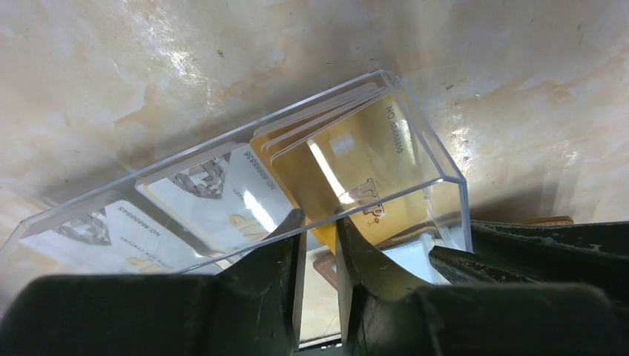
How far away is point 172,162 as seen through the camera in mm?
152

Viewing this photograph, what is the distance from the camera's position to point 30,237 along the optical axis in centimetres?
16.4

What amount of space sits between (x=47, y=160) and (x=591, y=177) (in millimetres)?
286

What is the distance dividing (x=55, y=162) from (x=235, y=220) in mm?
87

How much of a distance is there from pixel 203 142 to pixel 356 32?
3.19 inches

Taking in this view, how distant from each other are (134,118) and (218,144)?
3.5 cm

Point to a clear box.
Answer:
(448, 172)

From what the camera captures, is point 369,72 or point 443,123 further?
point 443,123

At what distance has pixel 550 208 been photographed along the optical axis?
203mm

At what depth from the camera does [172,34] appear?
0.361 feet

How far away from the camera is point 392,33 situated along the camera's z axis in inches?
4.54

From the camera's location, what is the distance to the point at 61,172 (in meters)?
0.152

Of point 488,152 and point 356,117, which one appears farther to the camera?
point 488,152

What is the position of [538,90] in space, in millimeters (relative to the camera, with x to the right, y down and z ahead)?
(95, -38, 137)

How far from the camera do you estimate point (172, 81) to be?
0.122 metres

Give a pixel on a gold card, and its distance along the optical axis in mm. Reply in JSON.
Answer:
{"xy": [348, 163], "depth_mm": 136}

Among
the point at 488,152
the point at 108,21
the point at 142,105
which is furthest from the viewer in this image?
the point at 488,152

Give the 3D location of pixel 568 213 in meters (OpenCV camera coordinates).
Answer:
(0.164, 0.023, 0.209)

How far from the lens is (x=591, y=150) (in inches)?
6.57
